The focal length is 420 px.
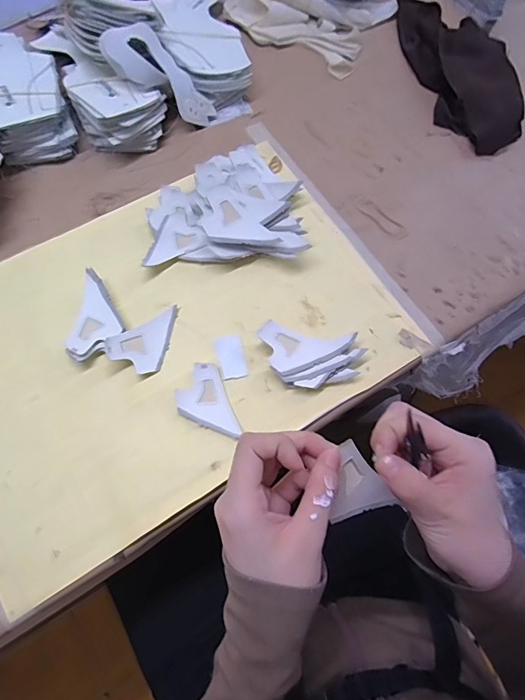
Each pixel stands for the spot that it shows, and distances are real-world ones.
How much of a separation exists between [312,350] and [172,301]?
0.499ft

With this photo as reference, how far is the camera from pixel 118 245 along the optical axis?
17.57 inches

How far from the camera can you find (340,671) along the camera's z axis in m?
0.355

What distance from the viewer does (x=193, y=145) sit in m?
0.502

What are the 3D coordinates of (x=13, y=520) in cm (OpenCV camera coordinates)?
(-21.0, 14.4, 35.4)

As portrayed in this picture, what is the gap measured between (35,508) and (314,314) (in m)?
0.310

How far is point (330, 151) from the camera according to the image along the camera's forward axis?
0.505 m

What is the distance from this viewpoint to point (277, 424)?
1.292 ft

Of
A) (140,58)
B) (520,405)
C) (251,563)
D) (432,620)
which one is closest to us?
(251,563)

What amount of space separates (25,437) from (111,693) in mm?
833

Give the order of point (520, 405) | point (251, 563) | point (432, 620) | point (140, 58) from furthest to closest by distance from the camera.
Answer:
point (520, 405) → point (140, 58) → point (432, 620) → point (251, 563)

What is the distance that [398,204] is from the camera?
1.557 ft

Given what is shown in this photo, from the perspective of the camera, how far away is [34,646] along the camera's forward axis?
0.896m

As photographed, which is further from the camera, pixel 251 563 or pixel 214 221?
pixel 214 221

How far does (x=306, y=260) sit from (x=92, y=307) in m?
0.223

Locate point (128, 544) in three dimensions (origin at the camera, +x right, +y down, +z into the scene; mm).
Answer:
(-114, 167, 358)

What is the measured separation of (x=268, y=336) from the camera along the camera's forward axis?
0.404 meters

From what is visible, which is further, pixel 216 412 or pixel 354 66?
pixel 354 66

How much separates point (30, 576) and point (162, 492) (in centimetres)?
11.8

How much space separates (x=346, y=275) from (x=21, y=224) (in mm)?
355

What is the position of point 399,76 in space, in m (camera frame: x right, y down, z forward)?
(0.180, -0.359, 0.554)

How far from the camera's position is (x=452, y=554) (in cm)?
24.6

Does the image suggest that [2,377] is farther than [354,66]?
No
